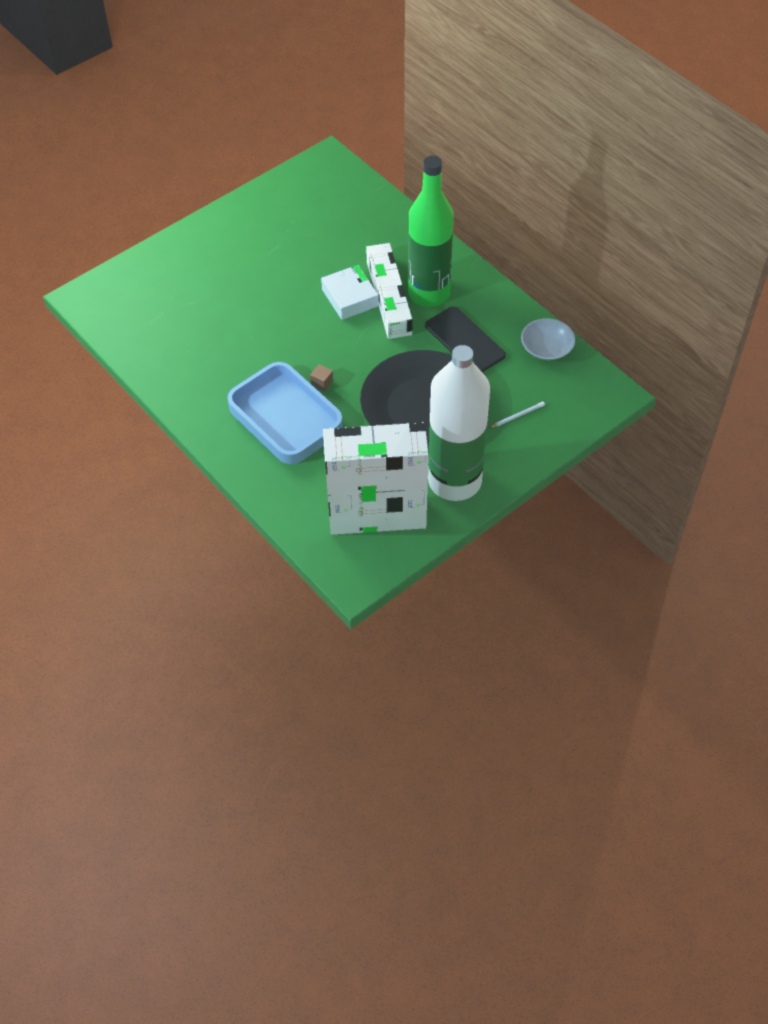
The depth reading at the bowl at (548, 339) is 2.34 metres.
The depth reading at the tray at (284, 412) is 2.25 metres.
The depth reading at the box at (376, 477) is 1.99 metres.
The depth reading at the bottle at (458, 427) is 1.99 metres.
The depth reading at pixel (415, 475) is 2.00 metres.
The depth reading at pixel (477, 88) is 2.52 metres.
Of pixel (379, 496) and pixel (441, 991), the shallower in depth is pixel (379, 496).
